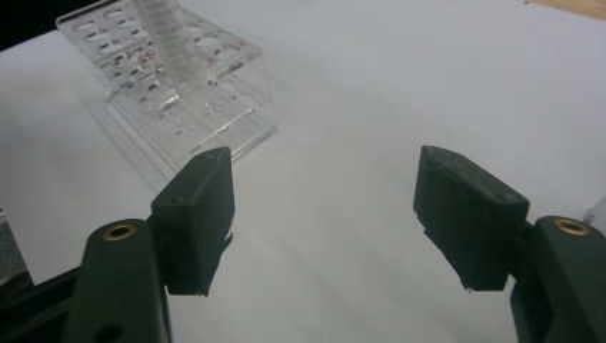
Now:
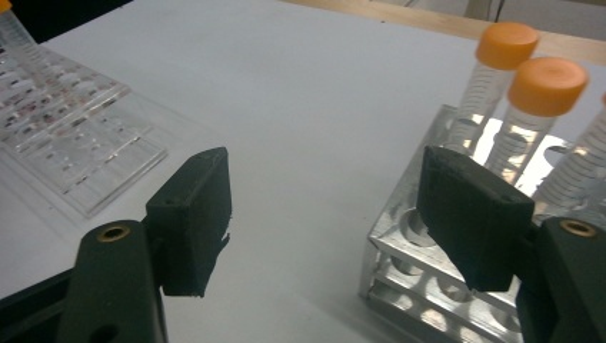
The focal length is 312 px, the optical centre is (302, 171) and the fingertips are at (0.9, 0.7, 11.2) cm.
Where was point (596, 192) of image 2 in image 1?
out of view
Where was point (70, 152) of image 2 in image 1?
[184, 115]
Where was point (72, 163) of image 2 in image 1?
[183, 128]
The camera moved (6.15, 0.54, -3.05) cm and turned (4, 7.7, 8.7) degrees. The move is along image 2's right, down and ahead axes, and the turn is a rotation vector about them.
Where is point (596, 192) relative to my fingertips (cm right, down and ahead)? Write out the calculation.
Same point in image 1: out of view, so can't triangulate
Depth by eye ≈ 13.3 cm
Right of the camera ≈ 12.7 cm
Down from the camera ≈ 0.9 cm
From the fingertips = (right, down, depth) − fingertips = (12.7, 0.9, 13.3) − (0.9, 0.7, 11.2) = (11.8, 0.2, 2.1) cm
Would the fingertips close on that exact spot? no
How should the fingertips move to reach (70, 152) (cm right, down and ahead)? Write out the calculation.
Same point in image 1: (184, 115)
Lens distortion: small
With the camera's turn undone = (184, 115) rotated by (-4, -7.7, -8.7) degrees = (129, 157)
Disparity in x = 129 − 70 = 59 px
Pixels from centre = 129 − 302 = -173 px
Depth = (focal length × move right − pixels from centre × move ahead) ÷ disparity = (312 × 6.15 − (-173) × (-3.05)) ÷ 59 = (1918.8 − 527.65) ÷ 59 = 1391.15 ÷ 59 = 23.6 cm
Right of the camera ≈ -17.7 cm
Down from the camera ≈ -1.5 cm
From the fingertips = (right, down, depth) − fingertips = (-17.7, -1.5, 23.6) − (0.9, 0.7, 11.2) = (-18.6, -2.2, 12.4) cm
Would the fingertips close on that exact spot? no
